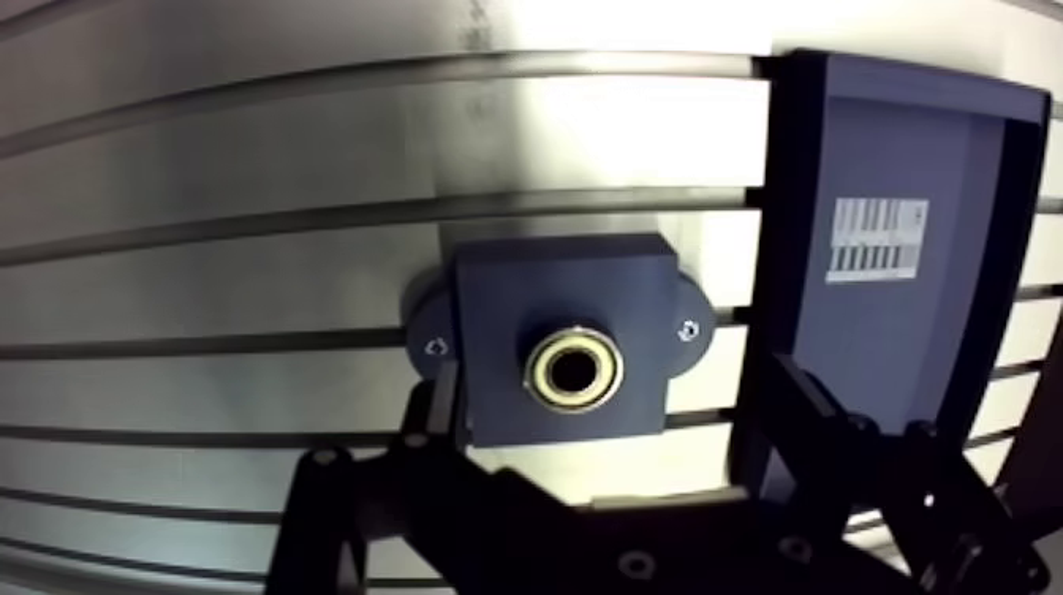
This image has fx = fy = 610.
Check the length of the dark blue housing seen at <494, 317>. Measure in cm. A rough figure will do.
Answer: Probably 12 cm.
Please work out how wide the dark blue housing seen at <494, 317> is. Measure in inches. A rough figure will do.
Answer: About 3 in across.
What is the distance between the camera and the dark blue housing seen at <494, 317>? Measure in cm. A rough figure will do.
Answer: About 21 cm.
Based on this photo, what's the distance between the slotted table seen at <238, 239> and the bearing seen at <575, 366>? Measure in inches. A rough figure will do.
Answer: Approximately 5 in.
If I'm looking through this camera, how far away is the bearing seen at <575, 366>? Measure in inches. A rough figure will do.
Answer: The bearing seen at <575, 366> sits about 8 in away.
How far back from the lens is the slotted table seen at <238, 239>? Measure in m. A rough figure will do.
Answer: Approximately 0.21 m.
